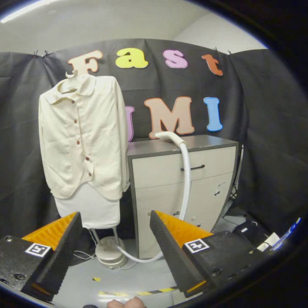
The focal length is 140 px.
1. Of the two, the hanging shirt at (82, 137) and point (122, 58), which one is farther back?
point (122, 58)
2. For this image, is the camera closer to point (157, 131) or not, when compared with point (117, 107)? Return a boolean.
false
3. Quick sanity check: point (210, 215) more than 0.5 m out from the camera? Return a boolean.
true
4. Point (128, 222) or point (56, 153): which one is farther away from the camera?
point (128, 222)
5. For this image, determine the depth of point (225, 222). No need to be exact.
1.26 m
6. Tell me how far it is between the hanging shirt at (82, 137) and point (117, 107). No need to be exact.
0.20 m
